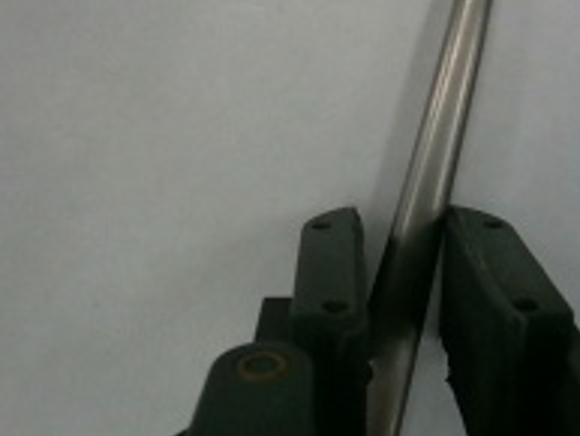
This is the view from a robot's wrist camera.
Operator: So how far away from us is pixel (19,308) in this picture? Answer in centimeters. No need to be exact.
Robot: 11
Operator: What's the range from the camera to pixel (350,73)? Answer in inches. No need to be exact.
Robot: 4
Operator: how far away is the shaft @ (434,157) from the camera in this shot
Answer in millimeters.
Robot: 105
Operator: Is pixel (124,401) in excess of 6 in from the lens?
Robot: No
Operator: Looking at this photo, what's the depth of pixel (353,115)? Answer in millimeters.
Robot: 107
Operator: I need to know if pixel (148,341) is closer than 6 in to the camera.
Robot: Yes
